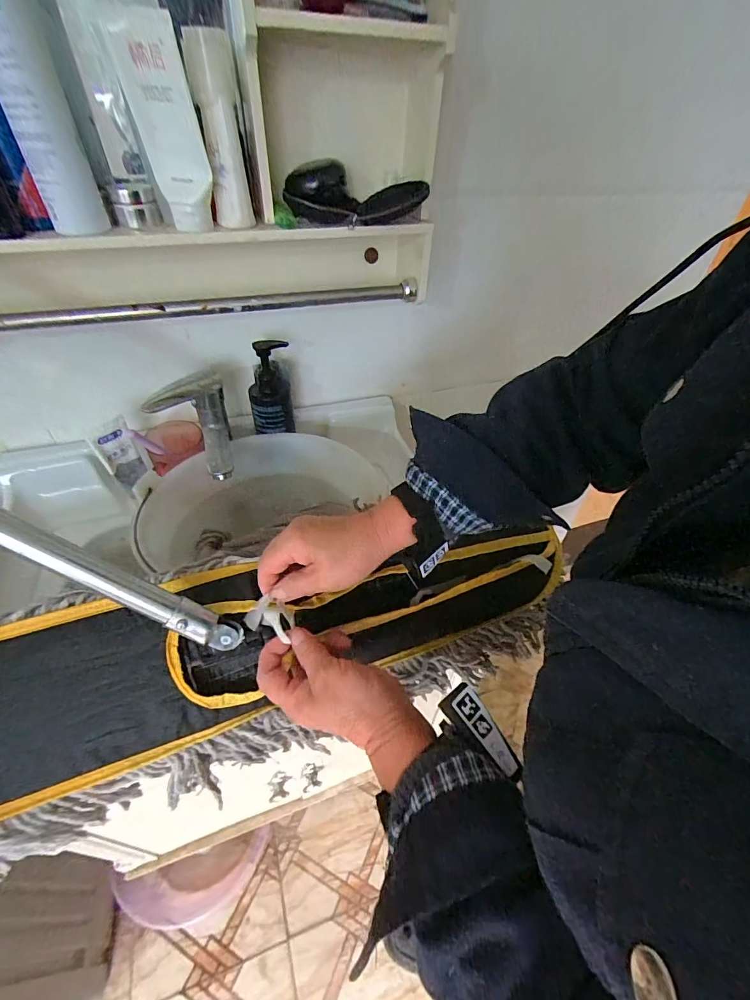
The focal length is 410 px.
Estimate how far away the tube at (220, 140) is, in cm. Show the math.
Edge pixels: (202, 26), (237, 230)
Real span ~ 19.3 cm
Span in the image = sqrt((237 - 202)**2 + (230 - 26)**2) = 207 px
Depth = focal length * real span / span in the image = 410 * 19.3 / 207 = 38.2 cm
